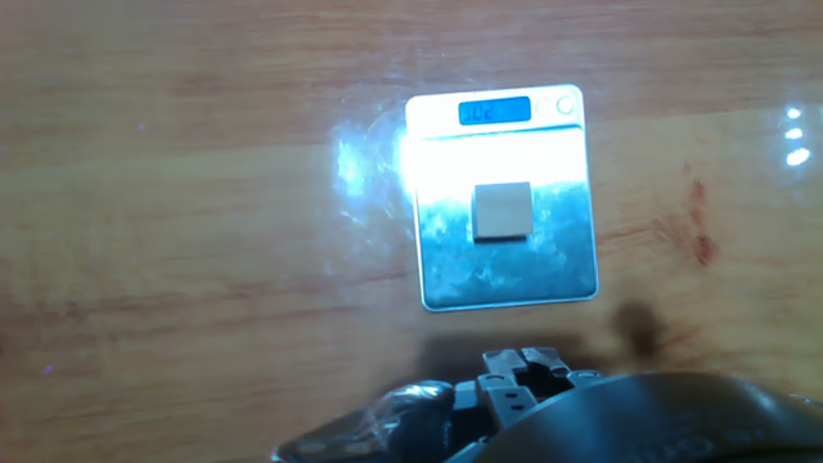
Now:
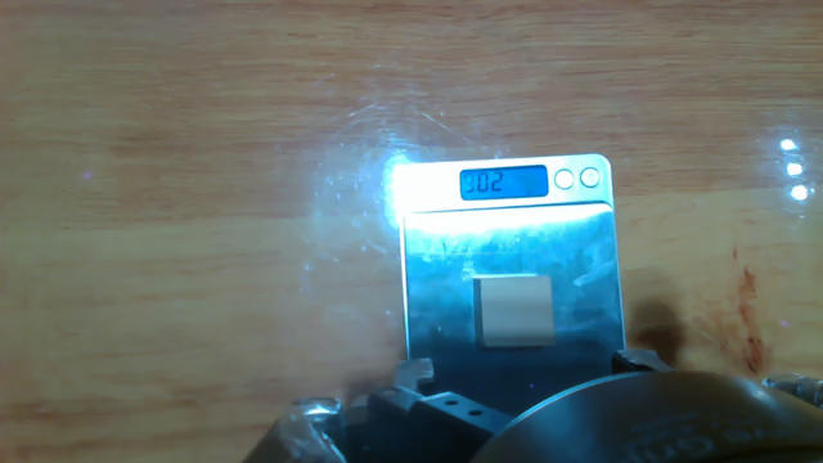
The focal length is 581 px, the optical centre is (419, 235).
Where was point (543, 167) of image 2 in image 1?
[526, 98]
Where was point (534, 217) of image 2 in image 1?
[519, 140]
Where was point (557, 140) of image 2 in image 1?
[539, 76]
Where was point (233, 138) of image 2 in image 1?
[271, 79]
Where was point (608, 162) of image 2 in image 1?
[581, 92]
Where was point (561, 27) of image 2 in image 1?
out of view
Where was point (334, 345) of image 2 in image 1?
[358, 247]
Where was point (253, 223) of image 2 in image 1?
[290, 149]
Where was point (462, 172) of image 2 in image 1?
[460, 104]
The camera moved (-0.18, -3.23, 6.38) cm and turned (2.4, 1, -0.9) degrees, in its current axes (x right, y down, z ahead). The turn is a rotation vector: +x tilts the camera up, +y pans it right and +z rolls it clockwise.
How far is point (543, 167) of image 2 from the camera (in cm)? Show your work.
Match in image 1: (526, 98)
Lens distortion: small
With the camera's turn undone = (526, 98) rotated by (-2.4, -1, 0.9) degrees = (517, 125)
Parallax in y = 125 - 167 = -42 px
Pixels from centre = 125 - 235 = -110 px
Depth = (focal length * move down - pixels from centre * move ahead) / parallax = (581 * (-3.23) - (-110) * 6.38) / (-42) = (-1876.63 - (-701.8)) / (-42) = -1174.83 / (-42) = 28.0 cm
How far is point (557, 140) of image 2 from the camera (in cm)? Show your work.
Match in image 1: (539, 76)
Lens distortion: small
With the camera's turn undone = (539, 76) rotated by (-2.4, -1, 0.9) degrees = (530, 104)
Parallax in y = 104 - 140 = -36 px
Pixels from centre = 104 - 235 = -131 px
Depth = (focal length * move down - pixels from centre * move ahead) / parallax = (581 * (-3.23) - (-131) * 6.38) / (-36) = (-1876.63 - (-835.78)) / (-36) = -1040.85 / (-36) = 28.9 cm
